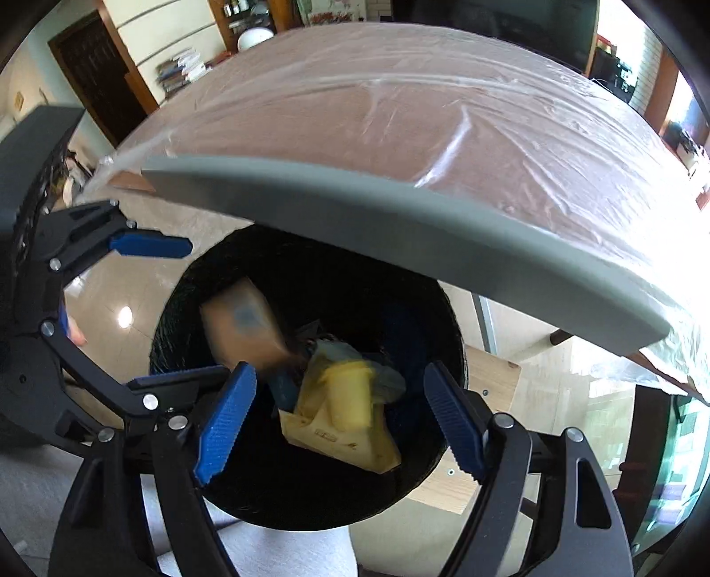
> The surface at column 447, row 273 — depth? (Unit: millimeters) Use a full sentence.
Relative to the camera, the surface at column 447, row 273 sits at a depth of 98 mm.
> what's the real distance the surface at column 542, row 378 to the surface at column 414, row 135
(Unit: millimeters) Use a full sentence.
The distance separating the surface at column 542, row 378 and the surface at column 414, row 135 is roughly 961 mm.
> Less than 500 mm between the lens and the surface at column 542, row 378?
nope
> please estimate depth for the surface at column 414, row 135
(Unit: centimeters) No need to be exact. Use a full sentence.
From the viewpoint of this photo, the surface at column 414, row 135 is 12 cm away.
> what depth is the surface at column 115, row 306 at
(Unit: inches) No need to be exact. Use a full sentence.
Along the camera's viewing axis, the surface at column 115, row 306 is 40 in out.
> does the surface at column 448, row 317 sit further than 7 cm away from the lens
yep
